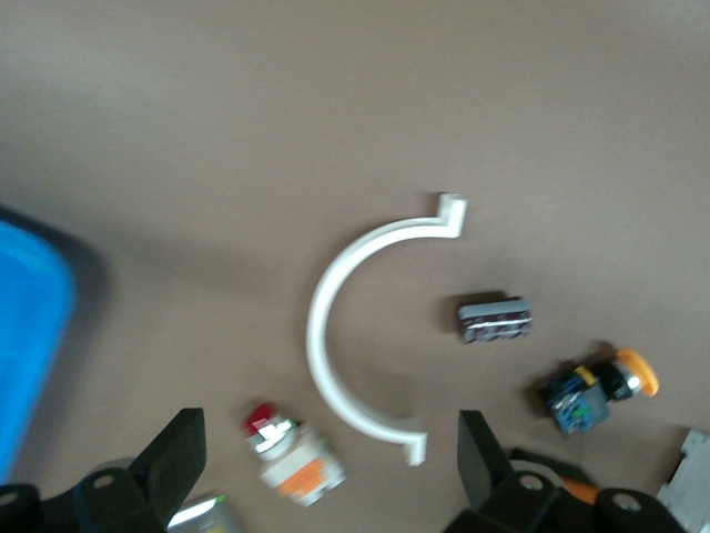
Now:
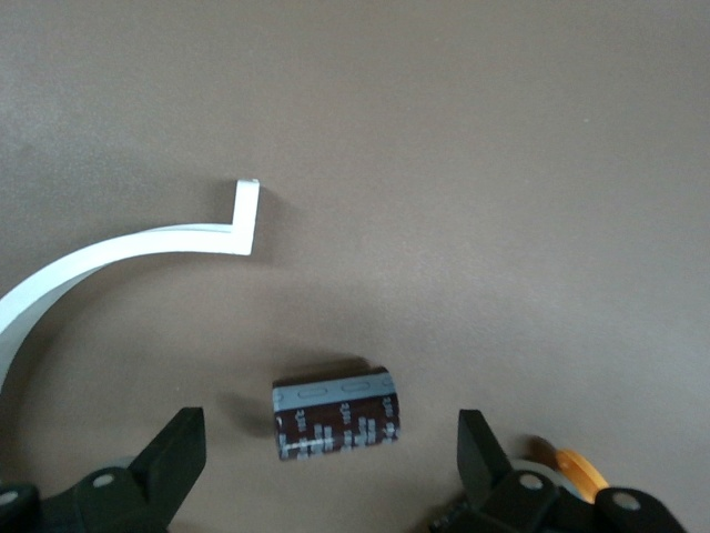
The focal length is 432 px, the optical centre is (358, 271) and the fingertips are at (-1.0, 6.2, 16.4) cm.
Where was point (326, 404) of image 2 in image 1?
[491, 315]
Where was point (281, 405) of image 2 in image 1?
[467, 315]
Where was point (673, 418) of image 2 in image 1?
[700, 332]
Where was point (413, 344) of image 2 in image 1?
[533, 283]
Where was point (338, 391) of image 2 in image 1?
[497, 308]
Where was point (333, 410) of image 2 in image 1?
[495, 318]
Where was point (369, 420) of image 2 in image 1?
[513, 323]
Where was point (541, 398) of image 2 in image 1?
[610, 317]
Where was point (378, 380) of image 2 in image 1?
[518, 303]
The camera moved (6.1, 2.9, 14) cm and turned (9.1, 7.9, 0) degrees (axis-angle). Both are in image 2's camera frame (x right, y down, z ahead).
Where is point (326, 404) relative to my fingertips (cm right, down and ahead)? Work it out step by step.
Match in image 1: (491, 315)
Lens distortion: small
Corrected for the turn = (491, 315) rotated by (-9.1, -7.9, 0) degrees = (431, 384)
Disparity in x = 431 - 326 = 105 px
Pixels from centre = 431 - 358 = 73 px
Depth = (focal length * move right - pixels from centre * move ahead) / disparity = (432 * 6.1 - 73 * 14) / 105 = (2635.2 - 1022) / 105 = 1613.2 / 105 = 15.4 cm
Right of the camera = (x - centre x) * depth / focal length = (326 - 358) * 15.4 / 432 = -1.1 cm
Down from the camera = (y - centre y) * depth / focal length = (404 - 271) * 15.4 / 432 = 4.7 cm
From the fingertips = (right, down, depth) - fingertips = (-1.1, 4.7, 15.4) - (-1.0, 6.2, 16.4) = (-0.1, -1.5, -1.0) cm
Between the fingers? maybe
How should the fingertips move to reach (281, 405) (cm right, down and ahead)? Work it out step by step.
Match in image 1: (467, 315)
Lens distortion: small
Corrected for the turn = (467, 315) rotated by (-9.1, -7.9, 0) degrees = (407, 384)
Disparity in x = 407 - 281 = 126 px
Pixels from centre = 407 - 358 = 49 px
Depth = (focal length * move right - pixels from centre * move ahead) / disparity = (432 * 6.1 - 49 * 14) / 126 = (2635.2 - 686) / 126 = 1949.2 / 126 = 15.5 cm
Right of the camera = (x - centre x) * depth / focal length = (281 - 358) * 15.5 / 432 = -2.8 cm
Down from the camera = (y - centre y) * depth / focal length = (405 - 271) * 15.5 / 432 = 4.8 cm
From the fingertips = (right, down, depth) - fingertips = (-2.8, 4.8, 15.5) - (-1.0, 6.2, 16.4) = (-1.8, -1.4, -0.9) cm
Between the fingers? maybe
